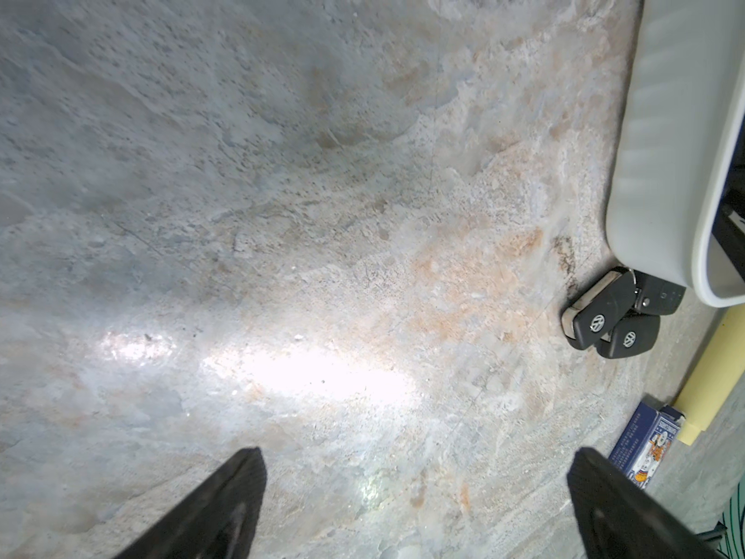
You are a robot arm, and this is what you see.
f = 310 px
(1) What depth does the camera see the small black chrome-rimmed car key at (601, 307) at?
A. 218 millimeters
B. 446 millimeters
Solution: A
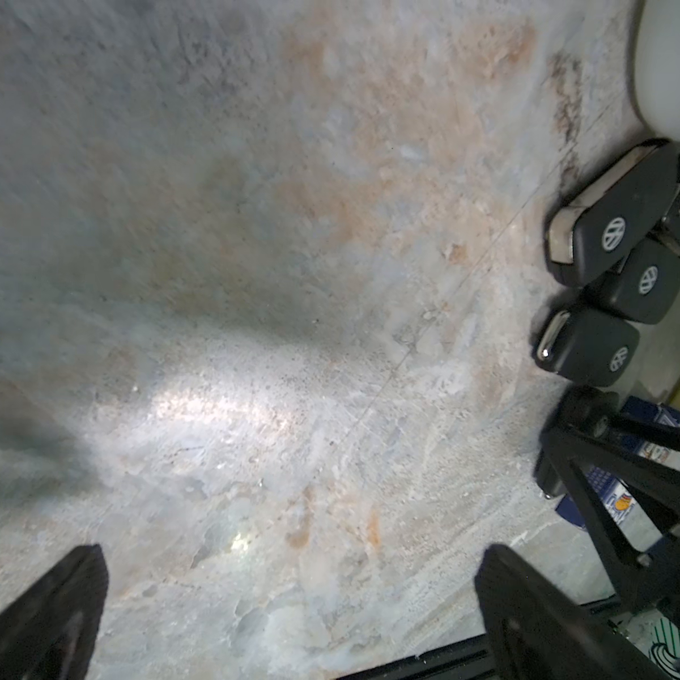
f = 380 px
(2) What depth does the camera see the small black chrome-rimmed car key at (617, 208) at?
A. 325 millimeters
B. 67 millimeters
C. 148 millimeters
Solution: C
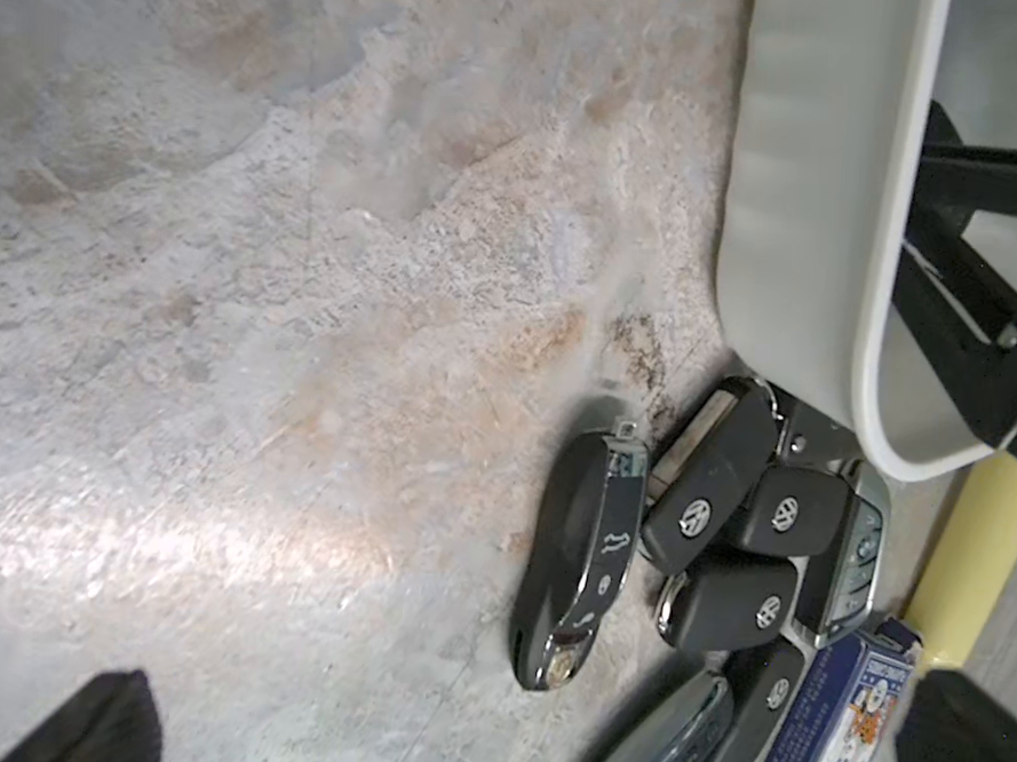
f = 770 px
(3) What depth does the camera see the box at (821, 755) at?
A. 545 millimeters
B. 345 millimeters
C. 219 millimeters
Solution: B
